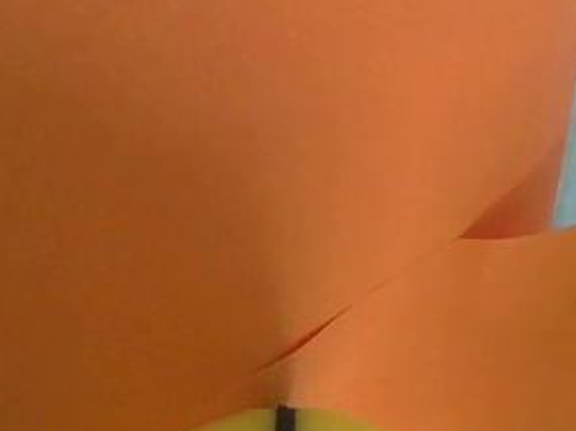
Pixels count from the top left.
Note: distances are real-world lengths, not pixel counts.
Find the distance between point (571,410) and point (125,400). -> 8.5 cm.
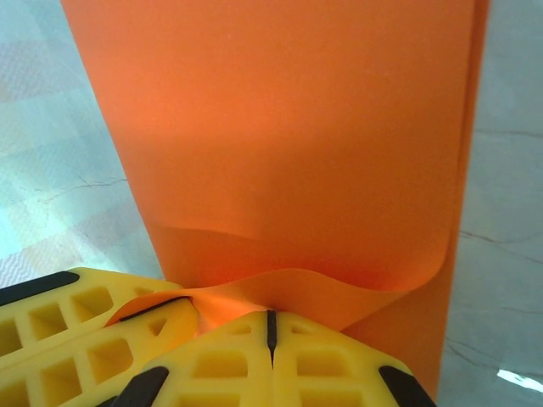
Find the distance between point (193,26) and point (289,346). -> 6.9 cm.
